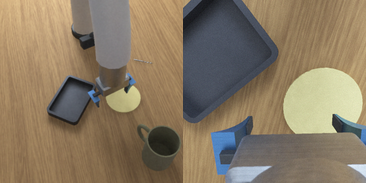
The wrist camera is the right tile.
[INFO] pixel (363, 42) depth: 0.169 m
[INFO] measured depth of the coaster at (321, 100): 0.185 m
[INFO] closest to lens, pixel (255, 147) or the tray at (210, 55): pixel (255, 147)
